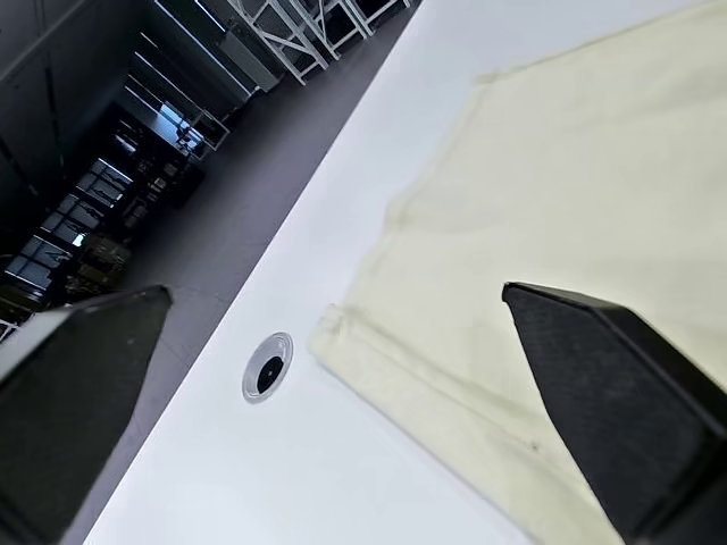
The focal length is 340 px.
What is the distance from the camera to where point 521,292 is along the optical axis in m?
0.086

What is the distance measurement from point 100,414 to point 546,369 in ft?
0.306

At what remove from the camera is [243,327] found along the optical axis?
36.2 cm

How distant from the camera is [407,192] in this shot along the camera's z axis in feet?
0.989

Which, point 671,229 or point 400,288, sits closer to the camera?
point 671,229

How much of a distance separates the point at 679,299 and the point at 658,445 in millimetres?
118

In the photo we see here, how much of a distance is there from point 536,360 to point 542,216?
143 millimetres

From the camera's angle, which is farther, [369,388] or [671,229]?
[369,388]

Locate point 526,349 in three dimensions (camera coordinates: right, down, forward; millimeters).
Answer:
(41, 16, 86)

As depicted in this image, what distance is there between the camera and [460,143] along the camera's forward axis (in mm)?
289

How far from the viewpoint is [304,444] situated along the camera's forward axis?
22.2 centimetres

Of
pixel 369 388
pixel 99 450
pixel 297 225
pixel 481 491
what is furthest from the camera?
pixel 297 225

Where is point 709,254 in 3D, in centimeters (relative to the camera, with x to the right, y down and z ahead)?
(13.7, -1.3, 13.4)

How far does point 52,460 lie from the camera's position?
0.176 ft

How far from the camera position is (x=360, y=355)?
0.231 m

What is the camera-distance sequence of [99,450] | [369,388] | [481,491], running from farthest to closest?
[369,388]
[481,491]
[99,450]

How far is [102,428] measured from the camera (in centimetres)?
6.7

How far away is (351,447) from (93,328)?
0.536 feet

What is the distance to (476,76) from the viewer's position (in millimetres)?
327

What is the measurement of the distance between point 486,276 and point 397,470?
4.56 inches

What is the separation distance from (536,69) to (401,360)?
0.254m

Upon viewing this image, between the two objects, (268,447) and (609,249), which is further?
(268,447)

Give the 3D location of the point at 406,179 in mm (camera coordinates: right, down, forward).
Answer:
(41, -98, 313)
